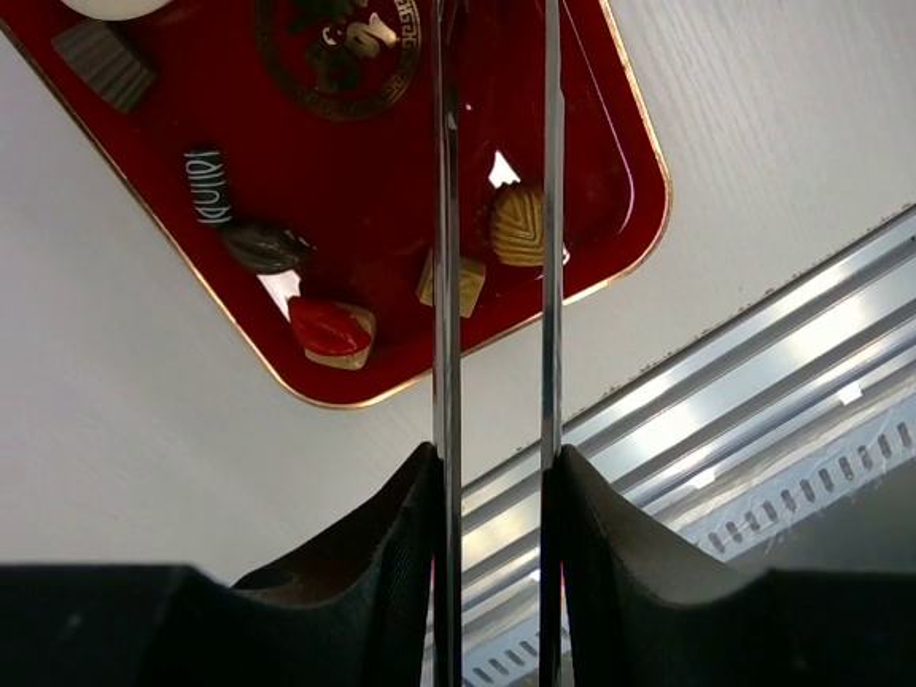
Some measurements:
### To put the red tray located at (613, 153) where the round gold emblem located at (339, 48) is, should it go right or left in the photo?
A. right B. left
B.

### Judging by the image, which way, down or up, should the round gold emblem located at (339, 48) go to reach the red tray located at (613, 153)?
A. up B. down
B.

